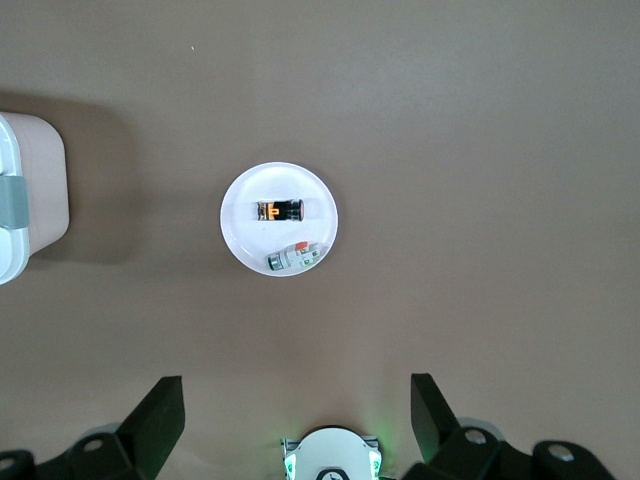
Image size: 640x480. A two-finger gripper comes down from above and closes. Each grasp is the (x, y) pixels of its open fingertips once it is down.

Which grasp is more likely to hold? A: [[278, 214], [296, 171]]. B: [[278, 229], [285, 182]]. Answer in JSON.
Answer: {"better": "B", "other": "finger_hits_object"}

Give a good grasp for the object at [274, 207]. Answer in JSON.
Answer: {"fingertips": [[281, 188], [281, 223]]}

